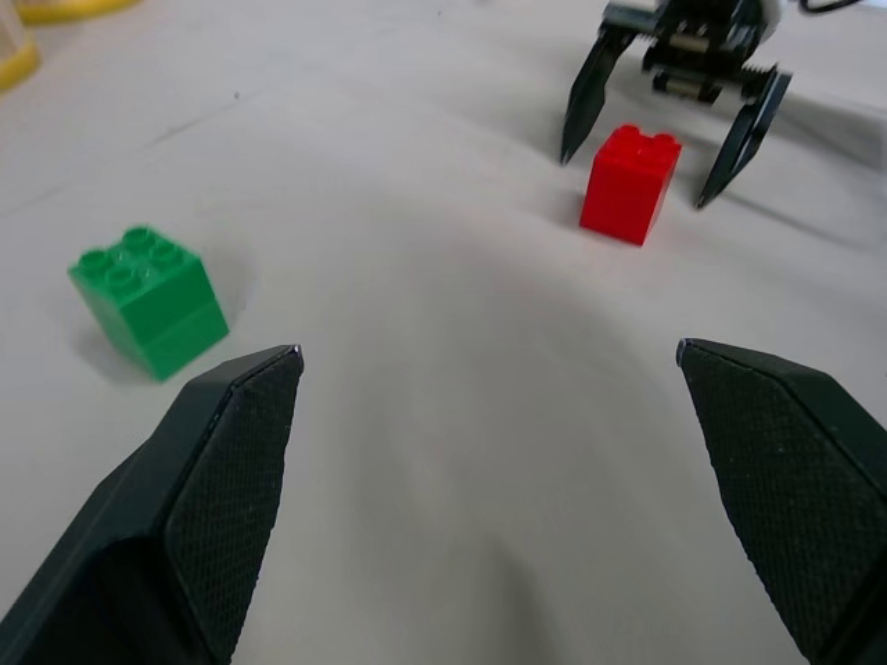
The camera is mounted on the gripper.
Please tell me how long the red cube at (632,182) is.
46 millimetres.
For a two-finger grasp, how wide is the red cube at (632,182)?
33 millimetres.
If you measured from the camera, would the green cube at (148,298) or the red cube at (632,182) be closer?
The green cube.
